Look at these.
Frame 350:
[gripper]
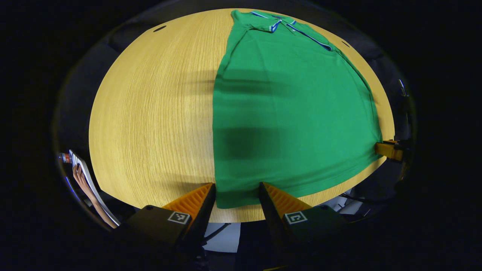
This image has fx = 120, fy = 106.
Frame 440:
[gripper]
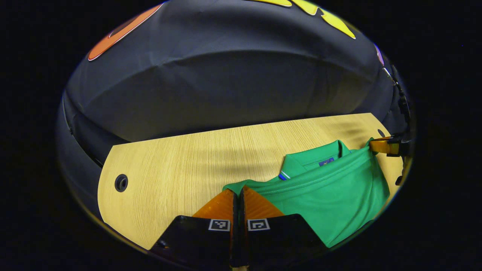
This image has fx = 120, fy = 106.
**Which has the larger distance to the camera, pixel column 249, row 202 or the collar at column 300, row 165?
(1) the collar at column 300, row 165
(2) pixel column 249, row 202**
(1) the collar at column 300, row 165

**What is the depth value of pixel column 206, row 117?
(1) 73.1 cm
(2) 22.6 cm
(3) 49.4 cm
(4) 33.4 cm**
(2) 22.6 cm

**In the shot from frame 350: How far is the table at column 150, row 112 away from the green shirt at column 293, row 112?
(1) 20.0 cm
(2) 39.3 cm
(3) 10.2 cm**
(1) 20.0 cm

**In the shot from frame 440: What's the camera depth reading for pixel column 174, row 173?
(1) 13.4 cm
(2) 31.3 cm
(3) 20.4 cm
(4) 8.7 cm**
(3) 20.4 cm

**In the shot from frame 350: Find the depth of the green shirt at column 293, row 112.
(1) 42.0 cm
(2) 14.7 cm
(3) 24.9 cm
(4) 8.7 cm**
(2) 14.7 cm

